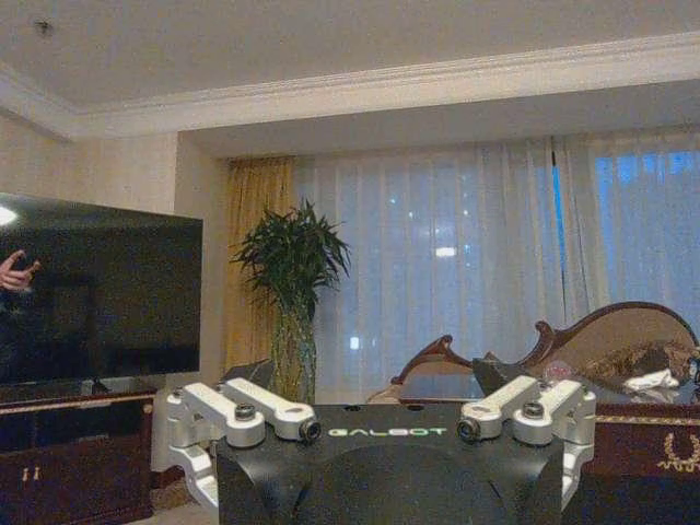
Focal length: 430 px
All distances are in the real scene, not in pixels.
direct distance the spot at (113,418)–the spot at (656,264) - 363 cm
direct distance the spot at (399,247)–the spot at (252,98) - 154 cm
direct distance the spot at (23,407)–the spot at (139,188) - 152 cm
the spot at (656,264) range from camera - 307 cm
